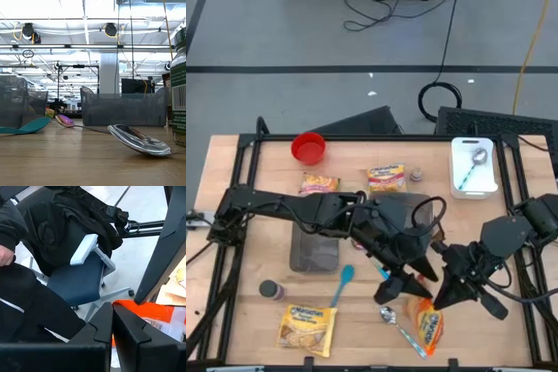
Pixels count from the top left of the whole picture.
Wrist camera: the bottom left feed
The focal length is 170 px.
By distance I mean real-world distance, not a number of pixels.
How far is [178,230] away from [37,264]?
4.461 ft

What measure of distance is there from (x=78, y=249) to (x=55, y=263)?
408 mm

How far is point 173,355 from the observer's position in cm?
3.7

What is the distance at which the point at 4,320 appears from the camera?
74.5cm

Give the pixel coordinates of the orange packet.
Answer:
(176, 321)

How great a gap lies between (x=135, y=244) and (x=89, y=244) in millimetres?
1237

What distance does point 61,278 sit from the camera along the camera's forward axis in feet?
4.320

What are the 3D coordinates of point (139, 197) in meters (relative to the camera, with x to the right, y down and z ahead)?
(0.787, -1.396, 2.833)

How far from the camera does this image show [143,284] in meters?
0.091

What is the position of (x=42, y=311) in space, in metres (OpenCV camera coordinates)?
(-0.269, 0.173, 0.880)

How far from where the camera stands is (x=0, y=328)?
74.1cm

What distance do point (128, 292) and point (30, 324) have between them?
1.040m

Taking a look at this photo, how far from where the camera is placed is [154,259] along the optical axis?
8.7 centimetres

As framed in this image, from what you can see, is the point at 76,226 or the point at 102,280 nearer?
the point at 76,226

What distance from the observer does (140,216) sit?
2.429 m

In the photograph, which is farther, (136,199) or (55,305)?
(136,199)

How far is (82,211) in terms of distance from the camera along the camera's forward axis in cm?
106.4
